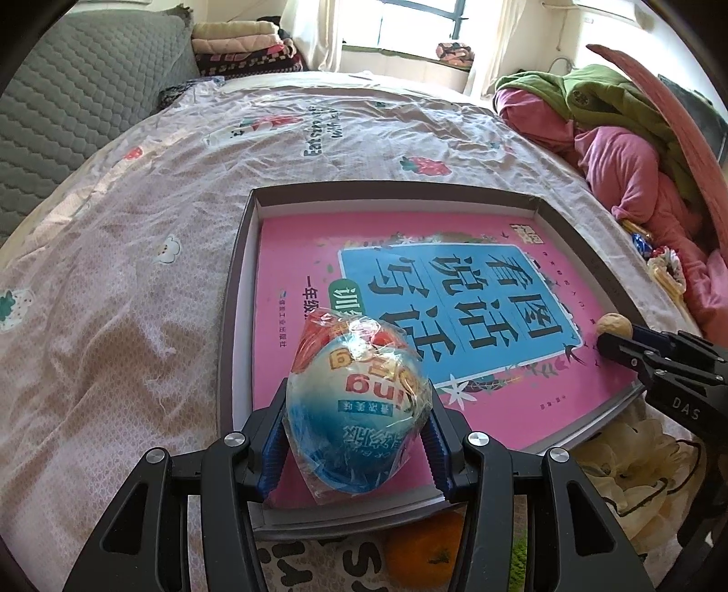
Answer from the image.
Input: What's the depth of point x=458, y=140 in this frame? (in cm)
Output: around 42.5 centimetres
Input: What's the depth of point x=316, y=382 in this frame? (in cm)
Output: around 8.5 centimetres
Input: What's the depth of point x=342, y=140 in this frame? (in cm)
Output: around 33.9 centimetres
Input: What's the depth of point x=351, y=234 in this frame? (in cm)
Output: around 21.3 centimetres
